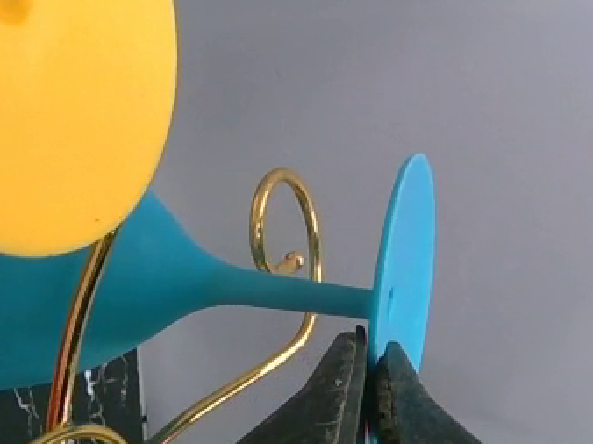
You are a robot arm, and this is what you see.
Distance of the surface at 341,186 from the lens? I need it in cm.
69 centimeters
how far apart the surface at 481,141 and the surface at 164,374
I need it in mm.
431 millimeters
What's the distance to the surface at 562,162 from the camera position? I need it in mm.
608 millimeters
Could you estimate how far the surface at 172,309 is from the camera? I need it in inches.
7 inches
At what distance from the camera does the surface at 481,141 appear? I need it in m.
0.63 meters
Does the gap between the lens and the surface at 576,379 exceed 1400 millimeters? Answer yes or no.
no
